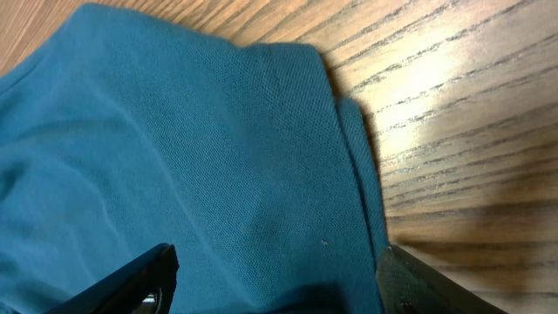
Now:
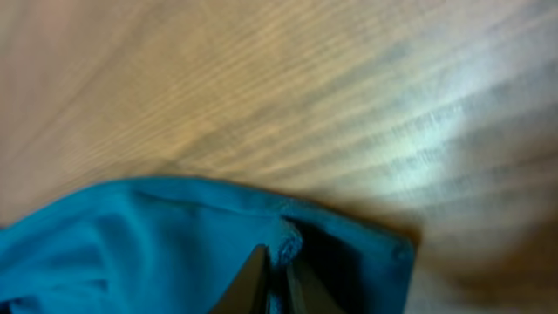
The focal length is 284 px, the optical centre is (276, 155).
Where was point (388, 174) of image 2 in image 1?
[335, 26]
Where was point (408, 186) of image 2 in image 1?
[353, 32]
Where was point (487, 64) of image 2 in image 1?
out of view
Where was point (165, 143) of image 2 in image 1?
hidden
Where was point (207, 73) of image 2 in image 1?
out of view
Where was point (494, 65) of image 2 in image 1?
out of view
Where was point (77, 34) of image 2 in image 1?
out of view
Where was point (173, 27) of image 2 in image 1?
out of view
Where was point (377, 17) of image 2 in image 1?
out of view
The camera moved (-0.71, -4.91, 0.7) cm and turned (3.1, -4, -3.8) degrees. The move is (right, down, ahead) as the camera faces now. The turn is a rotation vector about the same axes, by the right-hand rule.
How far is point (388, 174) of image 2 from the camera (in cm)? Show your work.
Match in image 1: (335, 26)
Lens distortion: small
Corrected for the turn = (335, 26) rotated by (-3.1, 4, 3.8) degrees = (362, 47)
Parallax in y = 47 − 174 = -127 px
Pixels from centre = 47 − 155 = -108 px
Depth = (focal length × move down − pixels from centre × move ahead) ÷ parallax = (284 × (-4.91) − (-108) × 0.7) ÷ (-127) = (-1394.44 − (-75.6)) ÷ (-127) = -1318.84 ÷ (-127) = 10.4 cm
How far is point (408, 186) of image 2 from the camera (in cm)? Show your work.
Match in image 1: (353, 32)
Lens distortion: small
Corrected for the turn = (353, 32) rotated by (-3.1, 4, 3.8) degrees = (380, 53)
Parallax in y = 53 − 186 = -133 px
Pixels from centre = 53 − 155 = -102 px
Depth = (focal length × move down − pixels from centre × move ahead) ÷ parallax = (284 × (-4.91) − (-102) × 0.7) ÷ (-133) = (-1394.44 − (-71.4)) ÷ (-133) = -1323.04 ÷ (-133) = 9.9 cm
